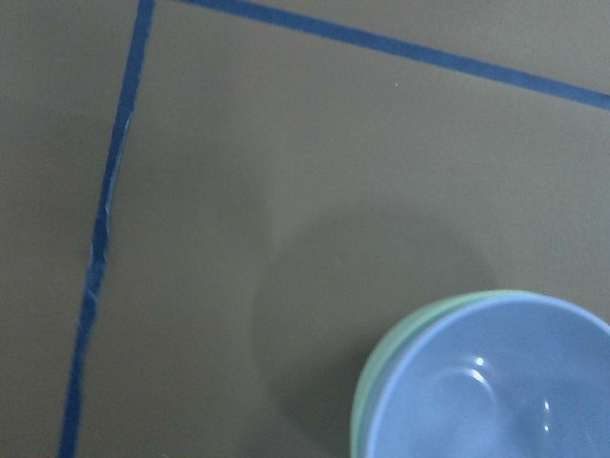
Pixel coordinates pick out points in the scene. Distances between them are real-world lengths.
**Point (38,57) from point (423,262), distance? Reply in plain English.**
~10.0in

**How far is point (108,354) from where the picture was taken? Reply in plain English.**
Depth: 10.0in.

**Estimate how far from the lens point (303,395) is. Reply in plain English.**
Estimated at 10.4in.

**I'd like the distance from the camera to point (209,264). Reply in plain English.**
10.2in.

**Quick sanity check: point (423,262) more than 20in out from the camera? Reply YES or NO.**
NO

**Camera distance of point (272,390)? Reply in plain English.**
Depth: 10.4in.

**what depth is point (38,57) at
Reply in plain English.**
The camera is 9.8in from point (38,57).

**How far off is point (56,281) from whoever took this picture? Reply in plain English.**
Approximately 9.9in.

